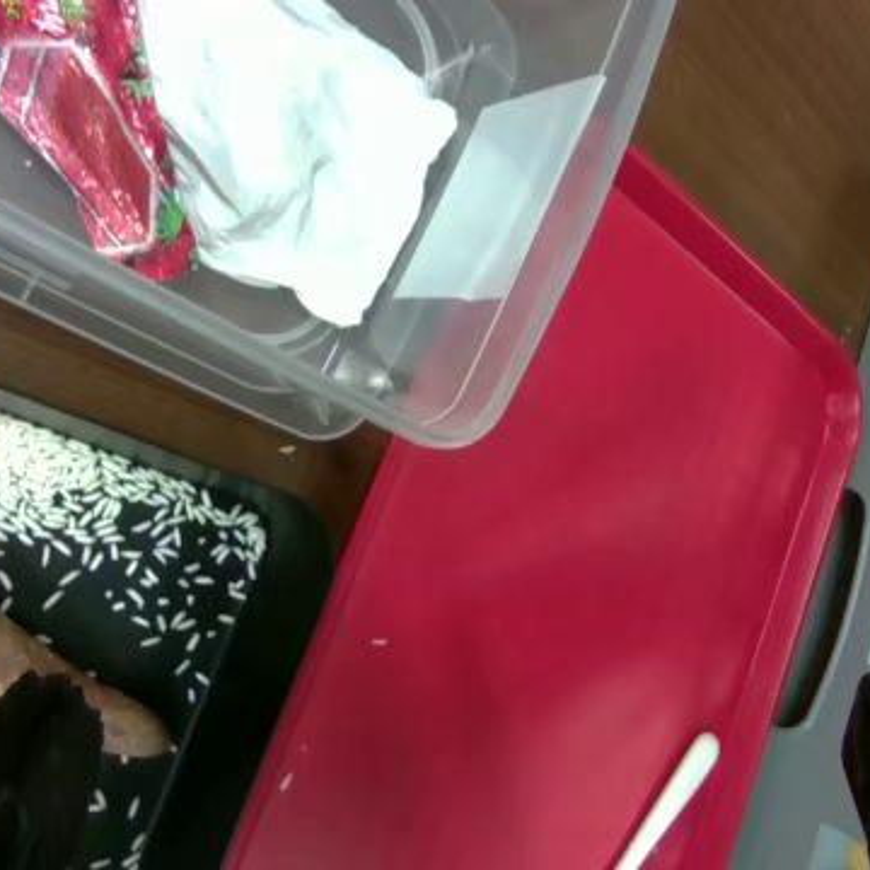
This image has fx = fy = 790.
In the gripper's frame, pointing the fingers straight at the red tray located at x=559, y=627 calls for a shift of 4.1 cm to the right and 17.0 cm down.
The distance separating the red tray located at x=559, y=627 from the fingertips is 28.2 cm.
